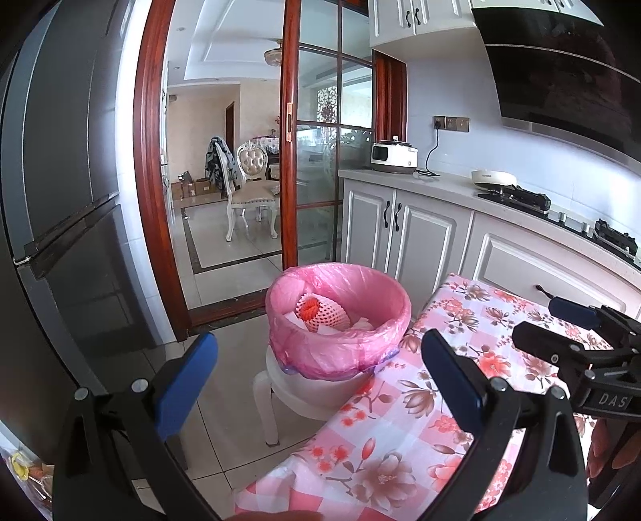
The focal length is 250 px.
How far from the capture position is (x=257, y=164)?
3.336m

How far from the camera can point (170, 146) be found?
413.0 cm

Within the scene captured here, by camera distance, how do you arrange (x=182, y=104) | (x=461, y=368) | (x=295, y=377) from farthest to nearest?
(x=182, y=104)
(x=295, y=377)
(x=461, y=368)

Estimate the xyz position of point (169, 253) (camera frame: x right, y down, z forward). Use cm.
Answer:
(-75.7, -4.9, 107.4)

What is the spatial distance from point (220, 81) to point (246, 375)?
194.32 inches

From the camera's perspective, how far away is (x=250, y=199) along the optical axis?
8.072 feet

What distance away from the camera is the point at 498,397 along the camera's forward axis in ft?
0.185

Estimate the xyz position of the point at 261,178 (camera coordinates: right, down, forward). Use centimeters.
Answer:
(-86.6, -126.1, 344.5)

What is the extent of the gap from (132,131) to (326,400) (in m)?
1.150

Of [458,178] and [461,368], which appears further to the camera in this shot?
[458,178]

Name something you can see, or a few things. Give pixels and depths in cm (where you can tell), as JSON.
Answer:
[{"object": "white stool", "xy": [281, 385], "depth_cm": 47.7}, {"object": "pink bag", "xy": [341, 321], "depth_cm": 49.7}, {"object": "orange-and-white foam fruit net", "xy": [321, 315]}]

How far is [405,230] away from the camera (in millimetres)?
1044

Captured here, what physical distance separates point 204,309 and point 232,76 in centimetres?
427.9

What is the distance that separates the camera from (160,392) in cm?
6.4

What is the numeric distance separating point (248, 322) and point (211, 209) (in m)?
3.174

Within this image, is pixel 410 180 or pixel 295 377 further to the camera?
pixel 410 180

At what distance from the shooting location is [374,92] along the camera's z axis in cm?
135.5

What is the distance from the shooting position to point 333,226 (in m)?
1.649
